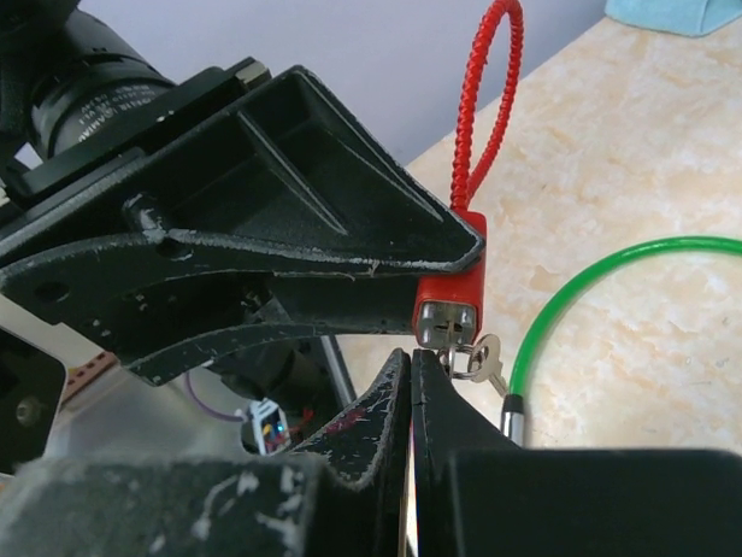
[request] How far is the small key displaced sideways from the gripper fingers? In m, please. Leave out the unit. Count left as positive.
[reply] -0.021
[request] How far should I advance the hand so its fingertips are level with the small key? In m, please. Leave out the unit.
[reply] 0.007
